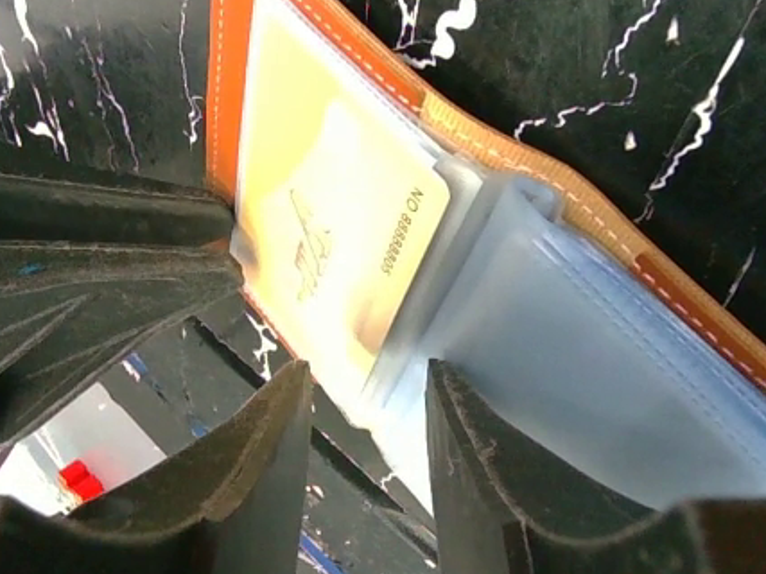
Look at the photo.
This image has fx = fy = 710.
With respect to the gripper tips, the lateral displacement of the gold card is 0.5 cm to the left.
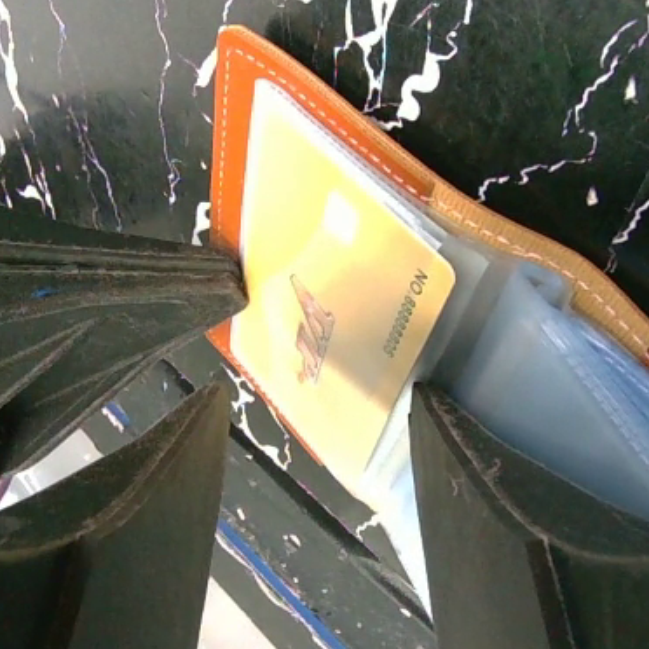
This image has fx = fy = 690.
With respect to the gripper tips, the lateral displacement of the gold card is 0.6 cm to the right.
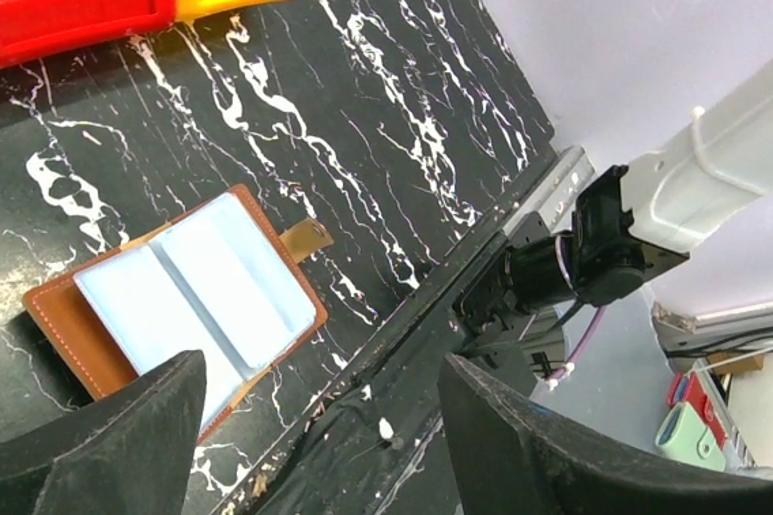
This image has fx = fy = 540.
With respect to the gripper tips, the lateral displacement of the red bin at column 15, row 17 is 13.7 cm to the left.
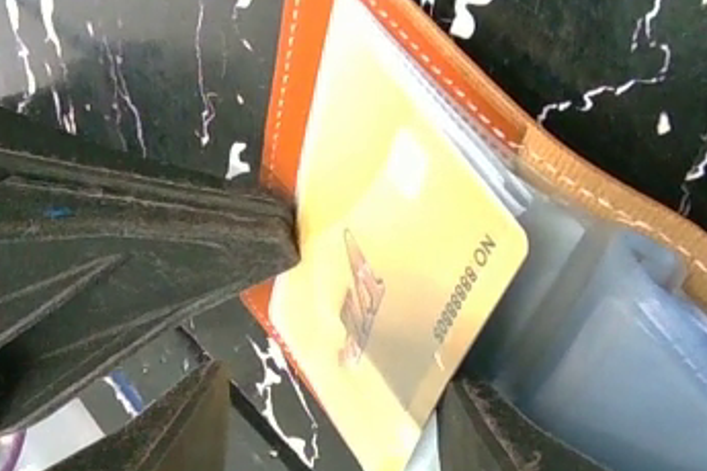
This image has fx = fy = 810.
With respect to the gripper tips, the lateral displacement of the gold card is 1.4 cm to the right.
